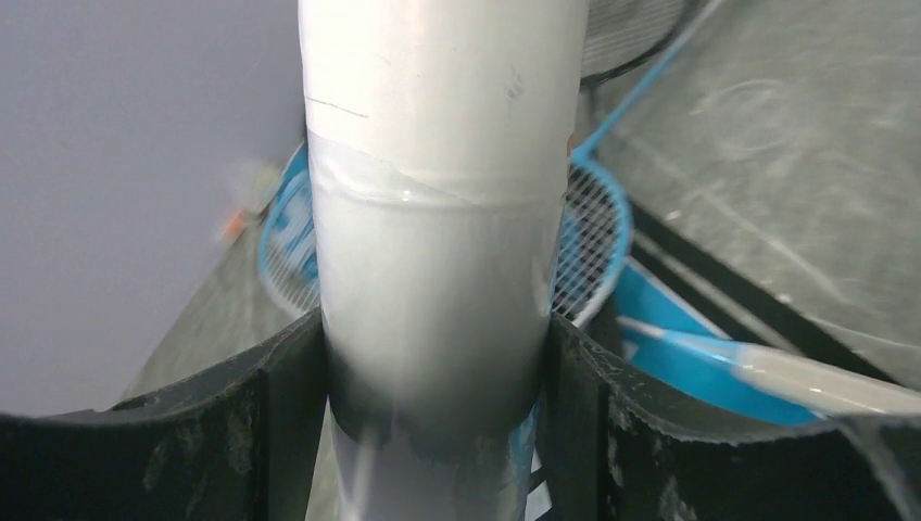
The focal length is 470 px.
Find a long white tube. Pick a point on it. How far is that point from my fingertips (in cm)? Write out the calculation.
Where the fingertips would meet: pixel (440, 318), depth ≈ 14.9 cm
Long white tube: pixel (442, 76), depth ≈ 8.1 cm
Ahead = object depth − fingertip depth = 8.1 − 14.9 = -6.8 cm
Right of the fingertips ≈ 0.3 cm
Down from the fingertips ≈ -5.0 cm
Distance = √(ahead² + right² + down²) = √((-6.8)² + 0.3² + (-5.0)²) = 8.4 cm
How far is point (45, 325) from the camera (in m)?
0.510
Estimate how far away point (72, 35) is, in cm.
43.8
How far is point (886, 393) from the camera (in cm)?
23.8
